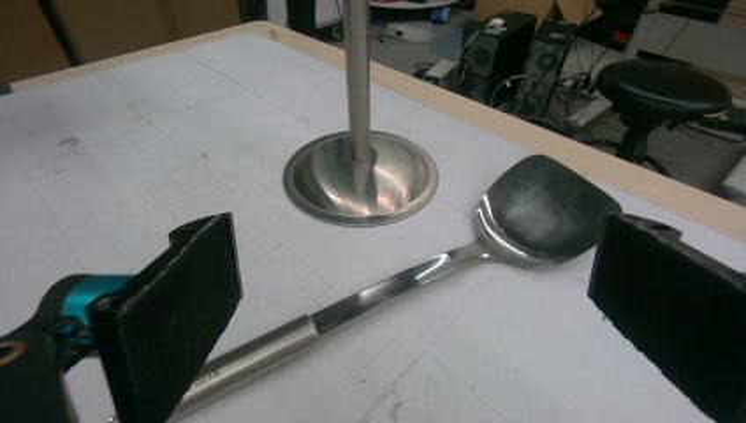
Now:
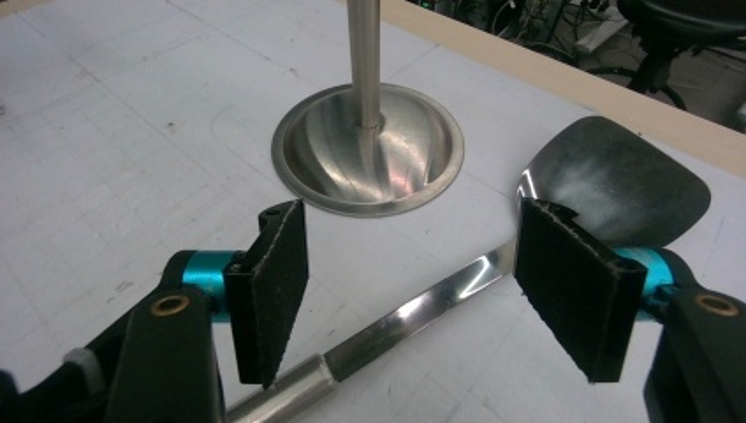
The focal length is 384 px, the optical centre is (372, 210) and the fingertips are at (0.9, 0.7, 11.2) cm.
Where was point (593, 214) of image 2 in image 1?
[537, 228]
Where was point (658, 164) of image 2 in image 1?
[585, 190]
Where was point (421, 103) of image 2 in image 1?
[406, 146]
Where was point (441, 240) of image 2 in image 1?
[413, 245]
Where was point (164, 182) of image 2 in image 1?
[196, 196]
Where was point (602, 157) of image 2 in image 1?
[543, 185]
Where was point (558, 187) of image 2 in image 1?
[510, 208]
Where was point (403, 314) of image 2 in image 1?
[374, 290]
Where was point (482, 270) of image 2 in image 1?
[440, 262]
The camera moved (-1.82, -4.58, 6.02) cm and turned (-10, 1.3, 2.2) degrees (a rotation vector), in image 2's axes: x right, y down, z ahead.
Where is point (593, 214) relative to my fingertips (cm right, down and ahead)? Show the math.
In image 1: (537, 228)
Lens distortion: small
Without the rotation = (537, 228) rotated by (10, -1.3, -2.2) degrees = (527, 155)
Parallax in x = 527 − 593 = -66 px
Pixels from centre = 527 − 372 = 155 px
Depth = (focal length × move right − pixels from centre × move ahead) ÷ parallax = (384 × (-1.82) − 155 × 6.02) ÷ (-66) = (-698.88 − 933.1) ÷ (-66) = -1631.98 ÷ (-66) = 24.7 cm
Right of the camera = (x − centre x) × depth ÷ focal length = (593 − 372) × 24.7 ÷ 384 = 14.2 cm
Down from the camera = (y − centre y) × depth ÷ focal length = (214 − 210) × 24.7 ÷ 384 = 0.3 cm
From the fingertips = (right, down, depth) − fingertips = (14.2, 0.3, 24.7) − (0.9, 0.7, 11.2) = (13.3, -0.4, 13.5) cm
Would the fingertips close on that exact spot? no
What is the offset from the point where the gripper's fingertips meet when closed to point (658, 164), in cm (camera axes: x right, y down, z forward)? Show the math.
In image 1: (585, 190)
Lens distortion: small
Without the rotation = (585, 190) rotated by (10, -1.3, -2.2) degrees = (577, 114)
Parallax in x = 577 − 658 = -81 px
Pixels from centre = 577 − 372 = 205 px
Depth = (focal length × move right − pixels from centre × move ahead) ÷ parallax = (384 × (-1.82) − 205 × 6.02) ÷ (-81) = (-698.88 − 1234.1) ÷ (-81) = -1932.98 ÷ (-81) = 23.9 cm
Right of the camera ≈ 18.0 cm
Down from the camera ≈ -2.9 cm
From the fingertips = (right, down, depth) − fingertips = (18.0, -2.9, 23.9) − (0.9, 0.7, 11.2) = (17.1, -3.6, 12.7) cm
Would the fingertips close on that exact spot? no
